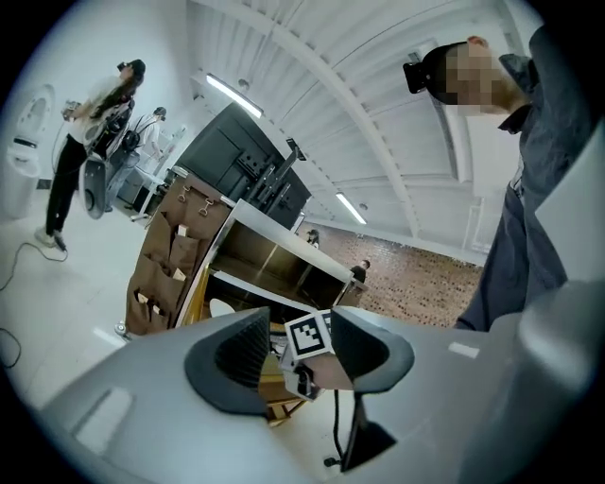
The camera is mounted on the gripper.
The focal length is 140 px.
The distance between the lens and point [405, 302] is two hundred fifty-seven centimetres.
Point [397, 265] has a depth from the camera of three hundred ten centimetres.
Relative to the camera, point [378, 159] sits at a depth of one hundred seventy-nine centimetres.
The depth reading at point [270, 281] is eighty-eight centimetres.
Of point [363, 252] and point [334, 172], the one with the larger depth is point [363, 252].
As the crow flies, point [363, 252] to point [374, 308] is one hundred fifty-nine centimetres.
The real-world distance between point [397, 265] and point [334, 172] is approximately two hundred seventy centimetres.
